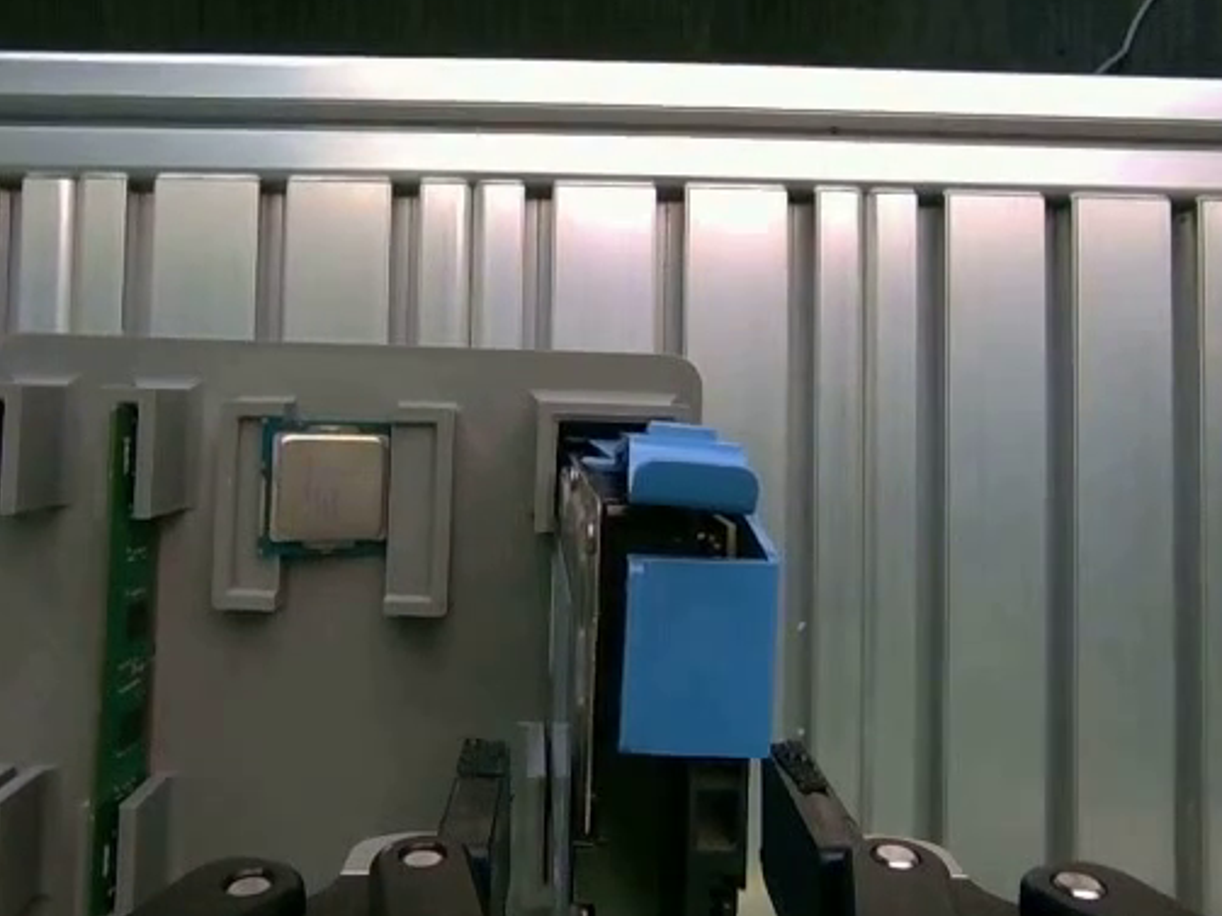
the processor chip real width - 0.031 m
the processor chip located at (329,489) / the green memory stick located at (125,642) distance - 0.065 m
